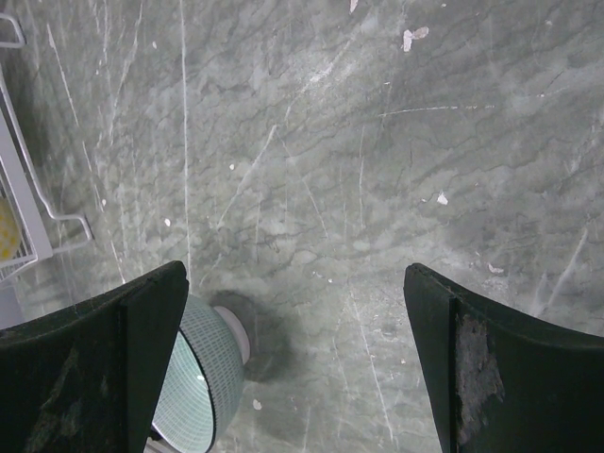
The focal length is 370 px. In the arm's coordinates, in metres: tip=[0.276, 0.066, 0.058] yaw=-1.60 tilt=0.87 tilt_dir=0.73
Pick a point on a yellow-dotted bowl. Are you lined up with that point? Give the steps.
Yellow-dotted bowl: at (9, 228)
Going straight down, the gripper lands at: (365, 234)
Offset right in the image ~ -0.385 m
Offset up in the image ~ -0.060 m
Image right, in the arm's axes = (cos(yaw), sin(yaw)) = (cos(-1.60), sin(-1.60)) = (-0.029, -1.000)
Image up, in the arm's axes = (-sin(yaw), cos(yaw)) = (1.000, -0.029)
Move = offset right * image right + offset up * image up = -0.385 * (-0.029, -1.000) + (-0.060) * (1.000, -0.029) = (-0.049, 0.387) m
Target = tip + move = (0.276, 0.066) + (-0.049, 0.387) = (0.227, 0.453) m
Length of the move = sqrt((-0.049)**2 + 0.387**2) = 0.390 m
Lined up (within 0.02 m)? 0.390 >= 0.02, so no
